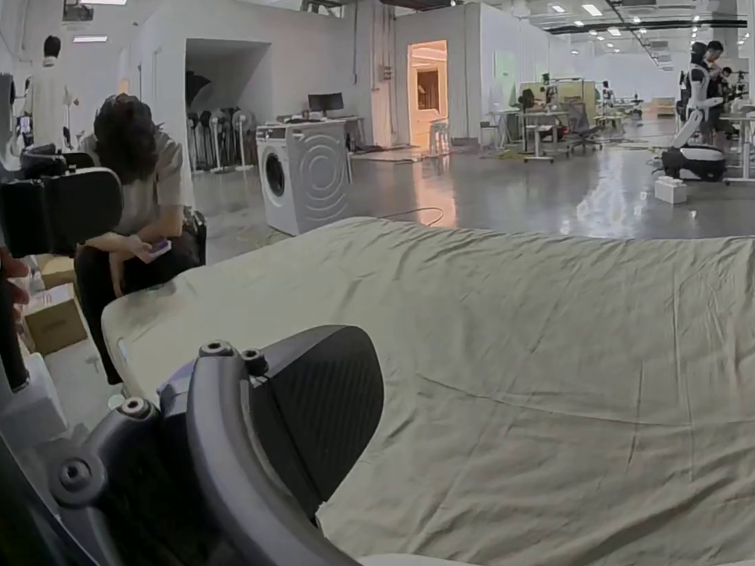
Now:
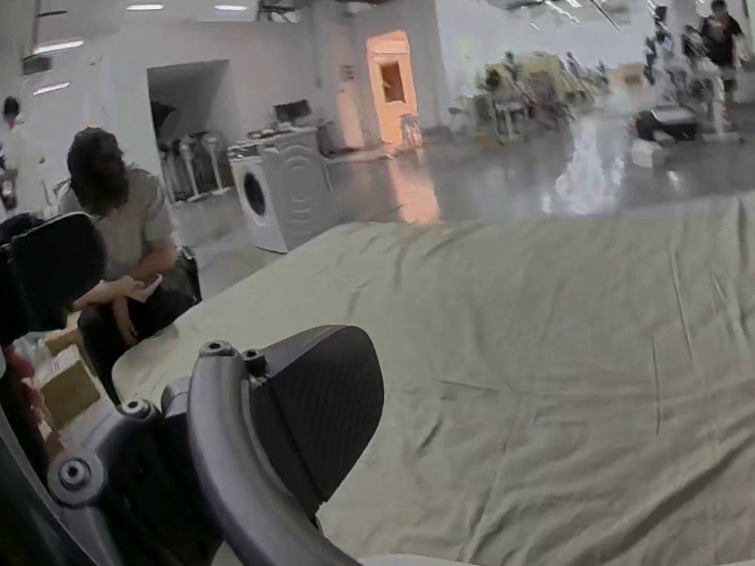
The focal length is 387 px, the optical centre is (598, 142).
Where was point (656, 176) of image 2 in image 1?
[676, 212]
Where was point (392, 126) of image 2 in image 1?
[422, 131]
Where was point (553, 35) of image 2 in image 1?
[592, 63]
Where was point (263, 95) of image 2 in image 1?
[299, 82]
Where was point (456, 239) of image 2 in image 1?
[464, 245]
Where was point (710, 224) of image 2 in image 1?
[719, 262]
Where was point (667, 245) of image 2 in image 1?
[673, 279]
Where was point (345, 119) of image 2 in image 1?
[377, 118]
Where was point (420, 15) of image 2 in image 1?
[463, 27]
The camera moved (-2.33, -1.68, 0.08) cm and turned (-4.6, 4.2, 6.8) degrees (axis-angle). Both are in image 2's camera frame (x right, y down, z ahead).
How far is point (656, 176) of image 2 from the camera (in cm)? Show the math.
In image 1: (676, 212)
Lens distortion: small
Corrected for the turn = (676, 212) rotated by (4.6, -4.2, -6.8) degrees = (652, 172)
Parallax in x = 652 - 656 = -4 px, too small to triangulate
Depth by eye: about 315.4 cm
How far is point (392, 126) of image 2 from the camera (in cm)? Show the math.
In image 1: (422, 131)
Lens distortion: too large to triangulate
Depth by eye: about 703.8 cm
